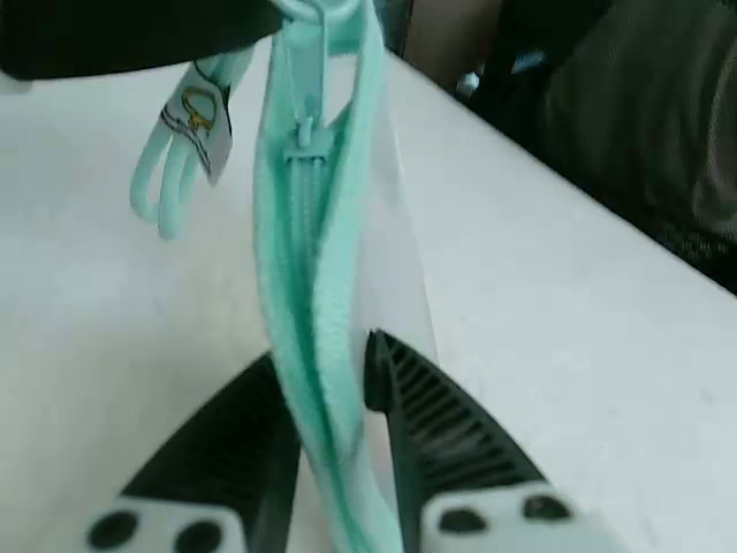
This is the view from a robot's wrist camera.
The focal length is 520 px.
distance from camera to the spot at pixel column 78, row 528, in millimeters?
Answer:
around 73 mm
How far into the scene is the spot at pixel column 212, row 427, counting from the camera, in millimeters?
Answer:
around 99 mm
Find the distance between the spot at pixel column 212, row 427 and the spot at pixel column 343, row 460. (Unit: millimeters)
Answer:
around 35 mm
Is the spot at pixel column 451, row 407 more distant from the camera than 300 mm? Answer yes or no.
Answer:
no
What's the depth of the spot at pixel column 343, row 460 in this frame, in millimeters?
Answer:
around 121 mm
How far back from the lens is the spot at pixel column 266, row 424, in millimeters?
Answer:
around 101 mm
Find the depth of the spot at pixel column 235, row 417. (Unit: millimeters)
Answer:
around 102 mm
